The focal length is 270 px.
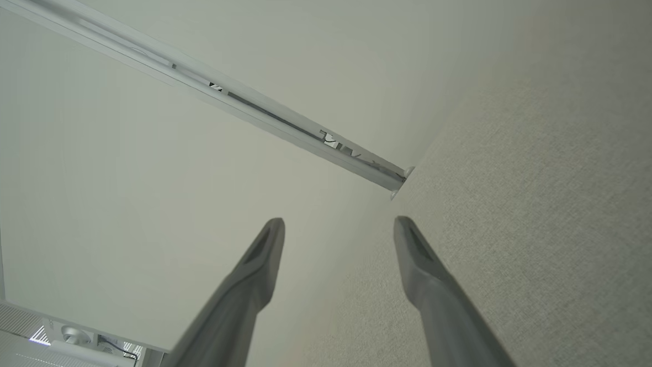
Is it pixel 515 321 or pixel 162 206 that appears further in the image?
pixel 162 206

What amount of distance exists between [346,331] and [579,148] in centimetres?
35.3

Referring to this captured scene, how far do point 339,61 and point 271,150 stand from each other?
272 millimetres

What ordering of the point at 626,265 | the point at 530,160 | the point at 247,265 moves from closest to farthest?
the point at 247,265 < the point at 626,265 < the point at 530,160

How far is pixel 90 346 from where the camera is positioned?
1.189 meters

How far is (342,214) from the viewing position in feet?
2.610

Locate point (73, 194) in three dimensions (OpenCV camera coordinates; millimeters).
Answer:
(-715, 32, 768)

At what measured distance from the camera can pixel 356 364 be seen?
0.324 m

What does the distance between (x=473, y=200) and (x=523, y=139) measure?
0.239ft

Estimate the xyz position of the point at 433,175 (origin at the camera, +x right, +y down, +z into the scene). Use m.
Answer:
(0.148, -0.011, 0.372)

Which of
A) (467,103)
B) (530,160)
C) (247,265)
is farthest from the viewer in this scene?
(467,103)

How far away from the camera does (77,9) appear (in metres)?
0.589

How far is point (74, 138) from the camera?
0.708 m

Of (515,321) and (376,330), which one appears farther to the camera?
(376,330)

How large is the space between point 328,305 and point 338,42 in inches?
22.12

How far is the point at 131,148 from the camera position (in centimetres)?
72.1

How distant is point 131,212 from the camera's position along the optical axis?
792 millimetres

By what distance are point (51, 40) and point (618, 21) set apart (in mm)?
977

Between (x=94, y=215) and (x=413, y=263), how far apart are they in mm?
1003

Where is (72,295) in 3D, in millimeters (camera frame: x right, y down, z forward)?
(-887, 391, 918)

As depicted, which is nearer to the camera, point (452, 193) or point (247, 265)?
point (247, 265)

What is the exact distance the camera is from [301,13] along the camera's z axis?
60.3 cm

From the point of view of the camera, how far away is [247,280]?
0.077 metres
